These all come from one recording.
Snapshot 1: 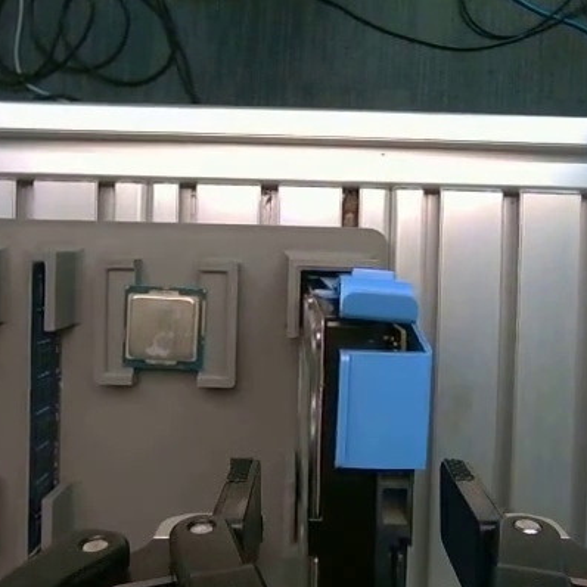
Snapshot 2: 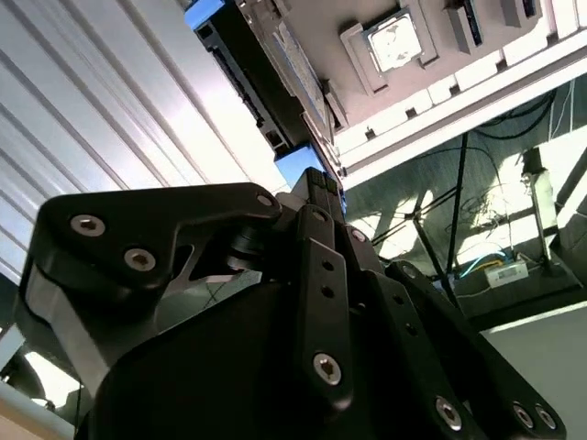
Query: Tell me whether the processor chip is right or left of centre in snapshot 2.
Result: right
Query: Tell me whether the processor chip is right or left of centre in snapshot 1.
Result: left
